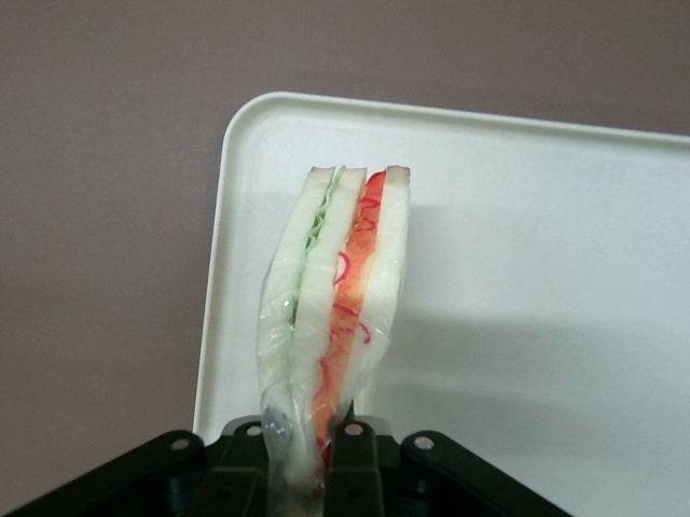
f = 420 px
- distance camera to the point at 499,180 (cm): 24.8
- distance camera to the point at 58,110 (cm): 26.3
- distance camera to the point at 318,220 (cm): 14.4
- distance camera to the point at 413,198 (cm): 25.1
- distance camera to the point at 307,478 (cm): 11.5
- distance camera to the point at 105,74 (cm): 26.0
